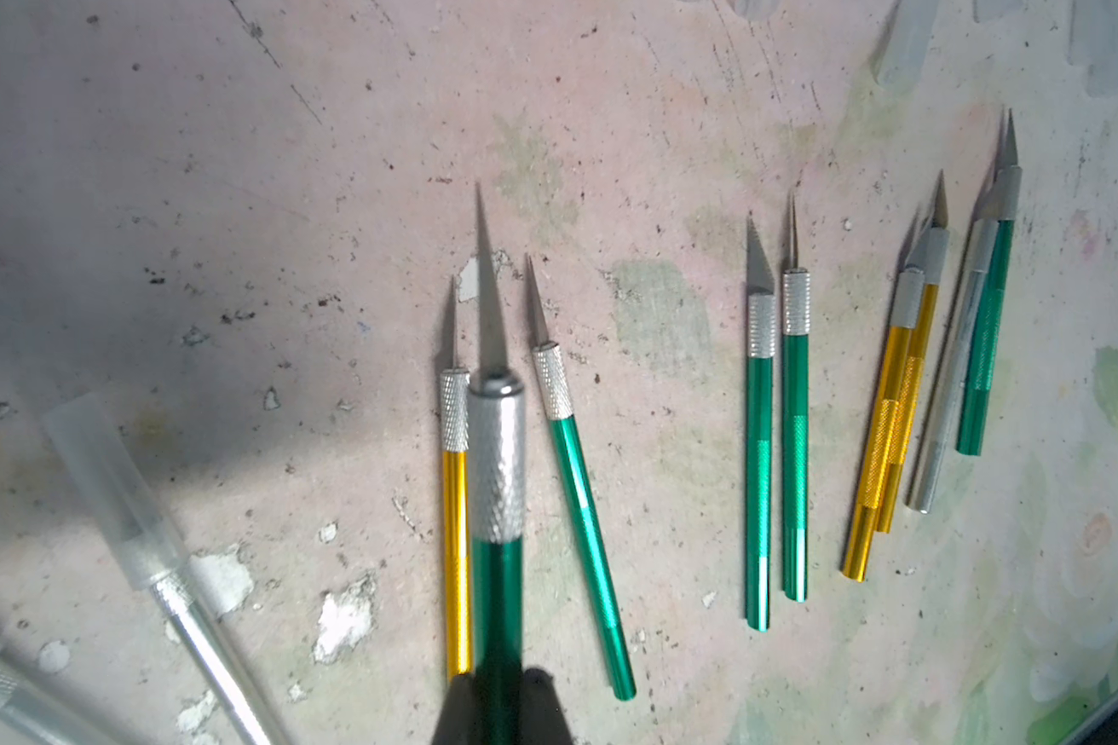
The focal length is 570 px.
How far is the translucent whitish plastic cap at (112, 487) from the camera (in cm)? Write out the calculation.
Real span ≈ 3.9 cm
Edge pixels: (66, 404), (162, 576)
Span in the image = √((162 − 66)² + (576 − 404)²) = 197 px
Depth = focal length × real span ÷ span in the image = 570 × 3.9 ÷ 197 = 11.3 cm
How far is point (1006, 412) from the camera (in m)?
0.258
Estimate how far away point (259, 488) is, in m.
0.138
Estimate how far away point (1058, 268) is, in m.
0.261
